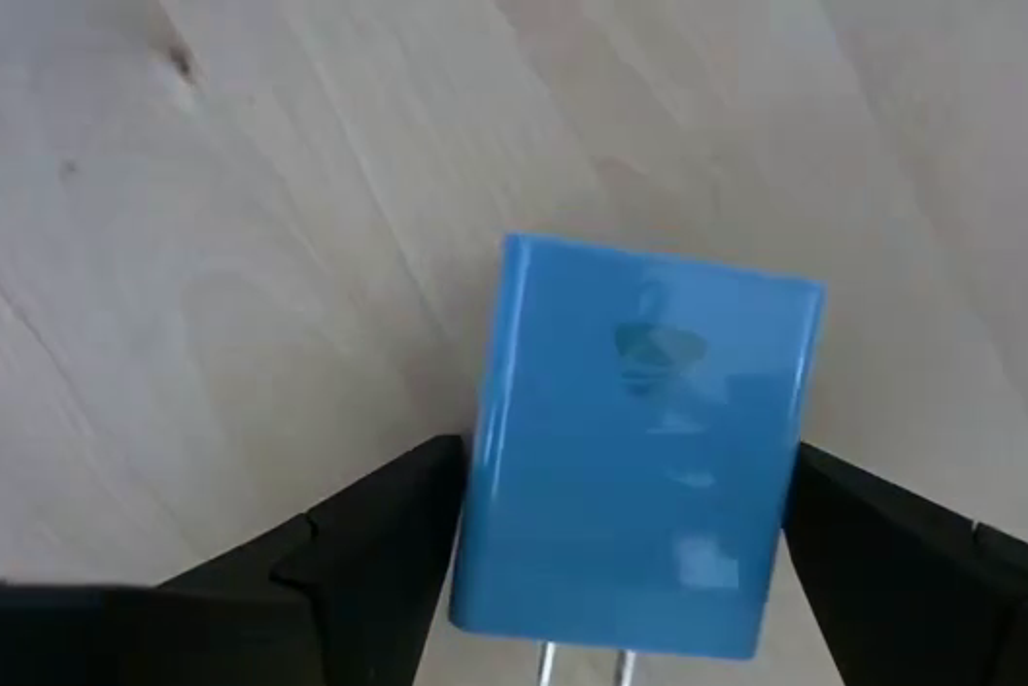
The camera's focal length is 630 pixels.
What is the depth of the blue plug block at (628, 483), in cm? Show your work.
True size ≈ 5.5 cm
Opposite edges: (601, 646), (666, 255)
Apparent size = √((666 − 601)² + (646 − 255)²) = 396 px
Distance from the camera = focal length × true size / apparent size = 630 × 5.5 / 396 = 8.8 cm
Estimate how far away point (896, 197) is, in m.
0.11
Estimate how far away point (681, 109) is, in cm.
10.6
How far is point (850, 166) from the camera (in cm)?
10.9
